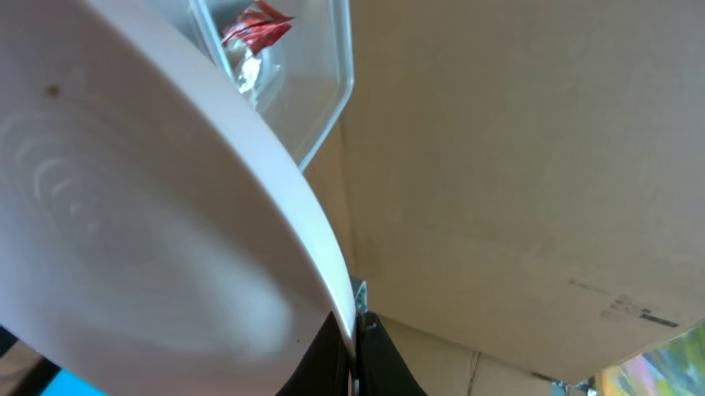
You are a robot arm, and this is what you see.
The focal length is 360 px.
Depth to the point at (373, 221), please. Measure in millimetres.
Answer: The depth is 915 mm.
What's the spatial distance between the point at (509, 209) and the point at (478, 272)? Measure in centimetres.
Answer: Around 25.9 cm, point to point.
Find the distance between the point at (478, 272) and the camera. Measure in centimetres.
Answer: 89.4 cm, roughly.
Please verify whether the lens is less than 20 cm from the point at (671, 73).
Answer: no
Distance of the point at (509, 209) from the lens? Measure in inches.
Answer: That's 27.3 in.
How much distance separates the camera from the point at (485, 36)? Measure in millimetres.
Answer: Around 486 mm.
